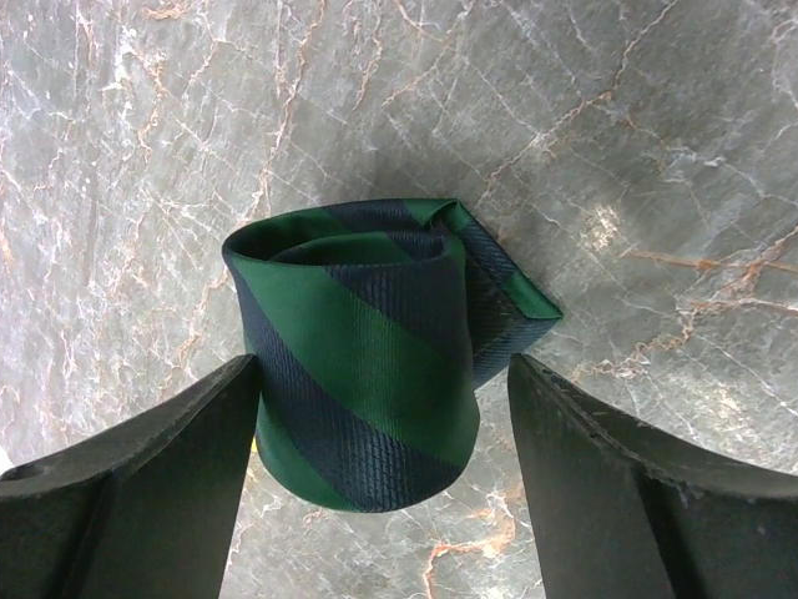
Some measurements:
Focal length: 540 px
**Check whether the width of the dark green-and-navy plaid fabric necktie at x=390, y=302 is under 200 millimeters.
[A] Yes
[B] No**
[A] Yes

